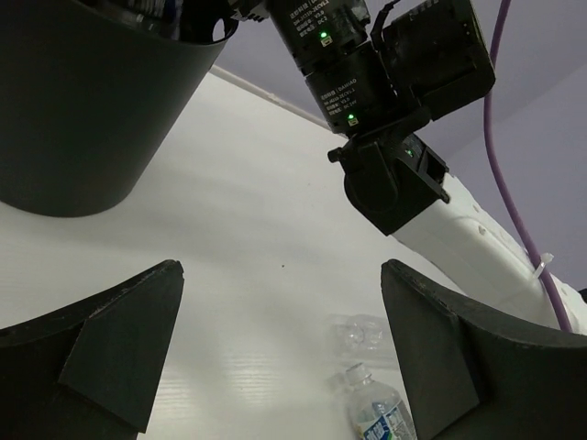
To come in line with the gripper, should the bottle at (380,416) be moved right or left in this photo?
left

Assess: does a 85 millimeters forward motion of the gripper leave the fingertips short of the white cap at (358,373)?
No.

Imagine sliding the bottle at (380,416) to where the white cap at (358,373) is: how far left/right, up/down and forward/back does it go, by the camera's axes? Measure in mm.
21 left, then 39 up, then 32 forward

